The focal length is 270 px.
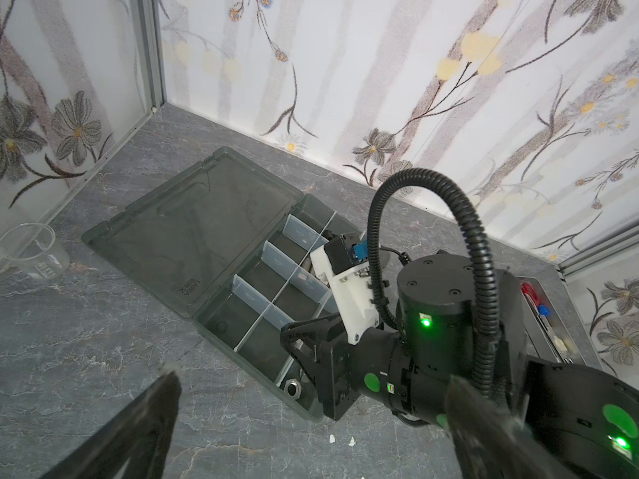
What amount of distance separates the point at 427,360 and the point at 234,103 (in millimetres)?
613

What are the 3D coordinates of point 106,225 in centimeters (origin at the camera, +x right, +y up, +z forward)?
(-31.9, 1.9, 39.0)

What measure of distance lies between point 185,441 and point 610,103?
88.2 centimetres

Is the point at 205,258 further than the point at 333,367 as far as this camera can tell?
Yes

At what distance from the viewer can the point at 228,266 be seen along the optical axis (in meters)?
0.431

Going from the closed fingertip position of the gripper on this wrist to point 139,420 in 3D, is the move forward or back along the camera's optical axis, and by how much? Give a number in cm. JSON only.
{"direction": "back", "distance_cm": 2.1}

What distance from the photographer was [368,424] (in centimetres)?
38.9

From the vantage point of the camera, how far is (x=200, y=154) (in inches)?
21.18

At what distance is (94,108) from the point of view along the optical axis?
446 millimetres

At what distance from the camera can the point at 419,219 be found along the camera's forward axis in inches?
26.80

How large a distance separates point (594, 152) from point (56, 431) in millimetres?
1001

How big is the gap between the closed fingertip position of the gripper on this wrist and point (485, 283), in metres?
0.102

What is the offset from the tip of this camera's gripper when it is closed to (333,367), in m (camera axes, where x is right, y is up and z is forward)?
(0.015, -0.053, 0.137)

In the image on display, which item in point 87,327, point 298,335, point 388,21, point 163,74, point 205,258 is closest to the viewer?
point 298,335

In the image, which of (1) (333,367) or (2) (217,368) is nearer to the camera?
(1) (333,367)

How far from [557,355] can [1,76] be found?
3.255ft

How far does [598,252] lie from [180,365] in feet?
3.432

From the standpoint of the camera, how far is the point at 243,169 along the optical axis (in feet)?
1.819

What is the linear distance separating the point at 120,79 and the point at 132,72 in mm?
34

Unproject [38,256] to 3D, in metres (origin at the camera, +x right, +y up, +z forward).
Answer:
(-0.321, -0.018, 0.296)

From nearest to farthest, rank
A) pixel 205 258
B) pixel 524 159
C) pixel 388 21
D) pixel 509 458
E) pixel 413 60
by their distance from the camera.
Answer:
pixel 509 458 → pixel 205 258 → pixel 388 21 → pixel 413 60 → pixel 524 159

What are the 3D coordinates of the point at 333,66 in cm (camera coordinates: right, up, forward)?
(2.7, 31.9, 52.6)

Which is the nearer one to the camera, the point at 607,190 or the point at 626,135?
the point at 626,135

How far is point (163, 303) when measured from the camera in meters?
0.370

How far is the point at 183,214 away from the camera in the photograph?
451 millimetres

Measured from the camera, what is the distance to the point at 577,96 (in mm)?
524

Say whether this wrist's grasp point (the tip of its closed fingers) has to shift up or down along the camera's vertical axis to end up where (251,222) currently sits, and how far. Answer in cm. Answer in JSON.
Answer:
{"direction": "up", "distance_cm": 7.9}
